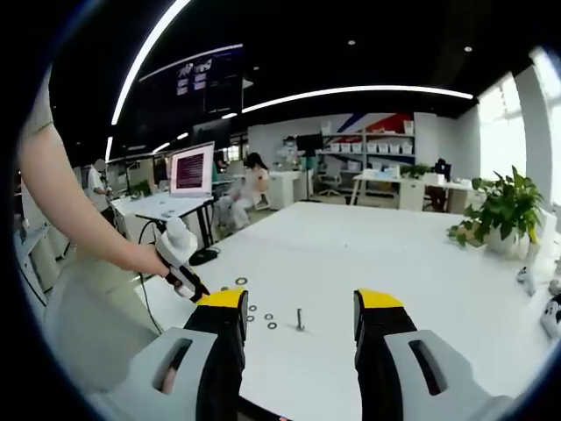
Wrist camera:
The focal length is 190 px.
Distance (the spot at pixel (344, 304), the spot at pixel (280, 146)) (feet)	20
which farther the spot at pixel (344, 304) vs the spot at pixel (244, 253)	spot at pixel (244, 253)
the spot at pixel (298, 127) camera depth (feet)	19
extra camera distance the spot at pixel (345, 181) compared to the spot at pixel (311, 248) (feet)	15
